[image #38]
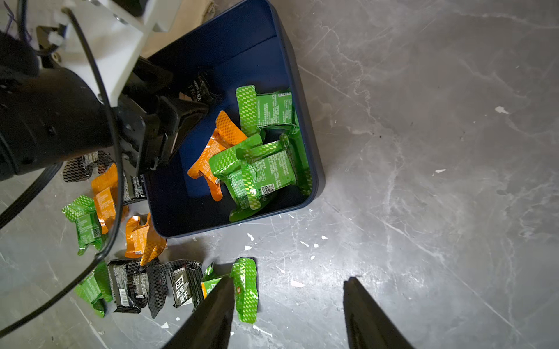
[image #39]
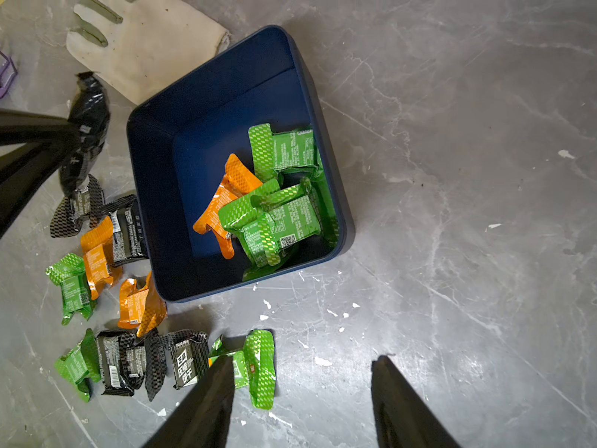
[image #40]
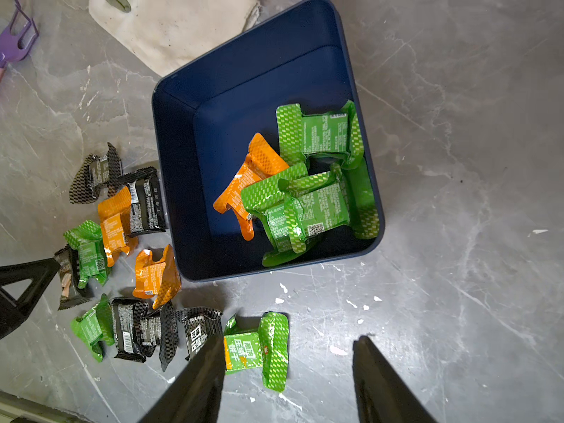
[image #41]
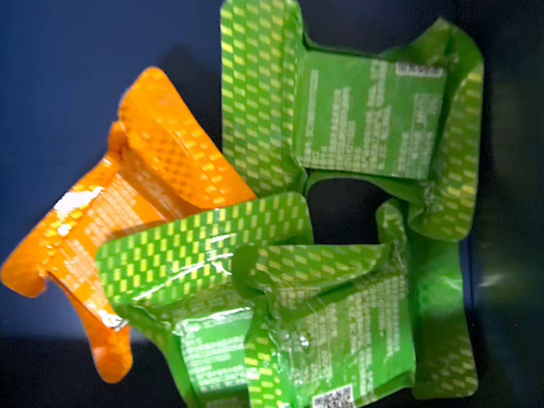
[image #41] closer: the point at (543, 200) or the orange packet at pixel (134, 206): The point at (543, 200)
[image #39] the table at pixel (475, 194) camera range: 211 mm
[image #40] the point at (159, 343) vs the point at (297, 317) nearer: The point at (297, 317)
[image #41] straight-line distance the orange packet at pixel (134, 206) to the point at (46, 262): 40 mm
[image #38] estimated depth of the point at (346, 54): 214 mm
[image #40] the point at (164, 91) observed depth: 236 mm
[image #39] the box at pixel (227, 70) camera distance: 245 mm
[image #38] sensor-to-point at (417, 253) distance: 195 mm
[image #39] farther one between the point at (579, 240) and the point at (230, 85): The point at (230, 85)
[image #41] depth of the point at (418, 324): 155 mm
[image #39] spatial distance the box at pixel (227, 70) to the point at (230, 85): 19 mm
